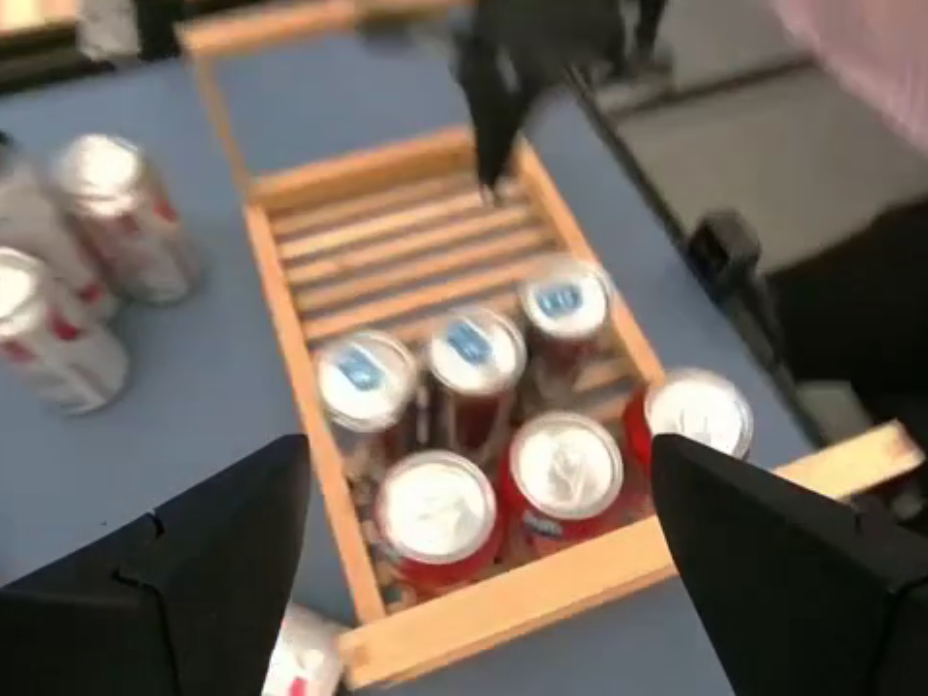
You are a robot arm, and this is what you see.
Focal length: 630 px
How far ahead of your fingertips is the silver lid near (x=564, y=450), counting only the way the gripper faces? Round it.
Approximately 18 cm
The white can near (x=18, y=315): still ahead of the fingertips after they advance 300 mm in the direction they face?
Nope
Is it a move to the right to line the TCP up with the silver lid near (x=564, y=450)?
Yep
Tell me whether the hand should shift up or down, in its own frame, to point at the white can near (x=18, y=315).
Down
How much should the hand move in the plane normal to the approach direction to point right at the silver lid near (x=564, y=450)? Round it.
6 cm right and 9 cm down
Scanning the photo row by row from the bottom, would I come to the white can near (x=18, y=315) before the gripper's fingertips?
Nope
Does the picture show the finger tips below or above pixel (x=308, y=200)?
Below
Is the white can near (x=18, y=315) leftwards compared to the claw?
Yep
